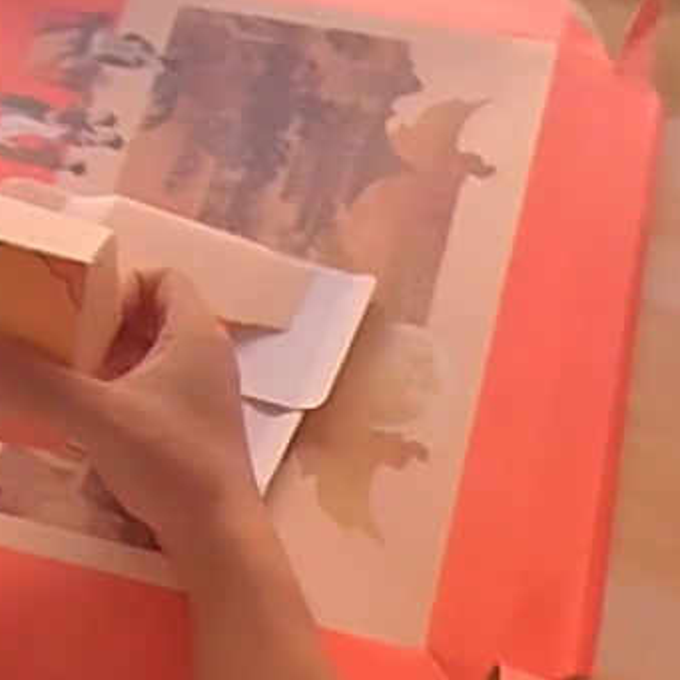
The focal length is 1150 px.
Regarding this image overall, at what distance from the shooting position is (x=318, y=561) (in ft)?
1.756

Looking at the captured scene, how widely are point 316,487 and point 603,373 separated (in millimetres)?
156

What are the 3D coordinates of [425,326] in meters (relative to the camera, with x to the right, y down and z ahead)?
(0.043, -0.006, 0.593)

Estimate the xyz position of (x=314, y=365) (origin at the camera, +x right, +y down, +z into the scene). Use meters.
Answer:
(-0.013, 0.014, 0.577)

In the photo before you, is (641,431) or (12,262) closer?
(12,262)

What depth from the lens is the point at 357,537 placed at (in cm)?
54.2

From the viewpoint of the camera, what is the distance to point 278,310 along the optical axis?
23.58 inches

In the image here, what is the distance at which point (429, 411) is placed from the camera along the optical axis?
570 mm

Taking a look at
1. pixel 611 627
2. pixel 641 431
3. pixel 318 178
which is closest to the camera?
pixel 611 627

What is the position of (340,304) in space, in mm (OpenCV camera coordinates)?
(0, -17, 597)

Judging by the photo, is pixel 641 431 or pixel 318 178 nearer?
pixel 641 431

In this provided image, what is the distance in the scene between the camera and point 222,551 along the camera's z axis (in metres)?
0.462

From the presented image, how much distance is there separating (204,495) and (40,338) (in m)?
0.091

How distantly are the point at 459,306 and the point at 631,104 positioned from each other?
181 mm

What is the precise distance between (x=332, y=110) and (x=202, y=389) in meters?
0.235

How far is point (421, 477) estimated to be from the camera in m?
0.554

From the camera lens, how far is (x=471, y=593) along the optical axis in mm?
518

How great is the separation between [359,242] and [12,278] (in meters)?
0.220

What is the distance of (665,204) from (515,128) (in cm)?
9.3

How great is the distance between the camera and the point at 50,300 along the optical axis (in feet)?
1.504

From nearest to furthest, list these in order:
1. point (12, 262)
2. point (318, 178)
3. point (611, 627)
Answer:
point (12, 262)
point (611, 627)
point (318, 178)

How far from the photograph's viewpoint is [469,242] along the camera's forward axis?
2.020ft
